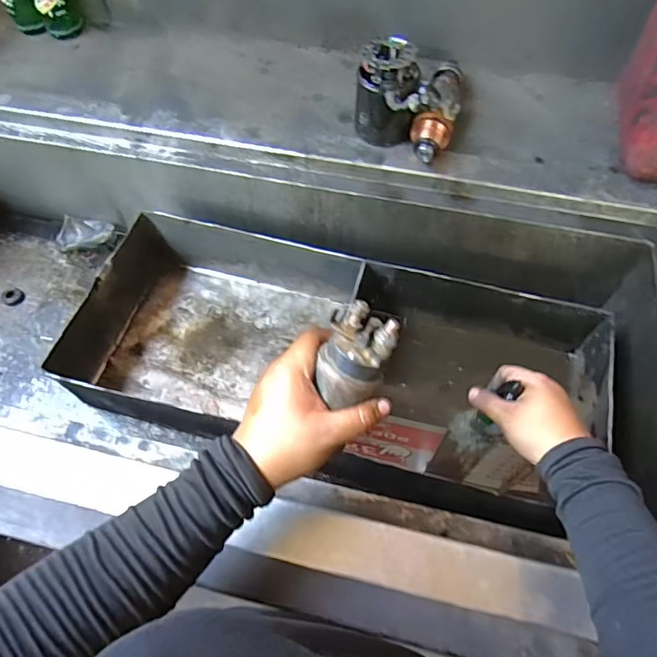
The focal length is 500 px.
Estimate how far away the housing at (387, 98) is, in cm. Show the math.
Opposite edges: (391, 36), (385, 147)
True size ≈ 14.1 cm
Size in pixels = √((391 − 385)² + (147 − 36)²) = 111 px
Depth = focal length × true size ÷ size in pixels = 500 × 14.1 ÷ 111 = 63.5 cm
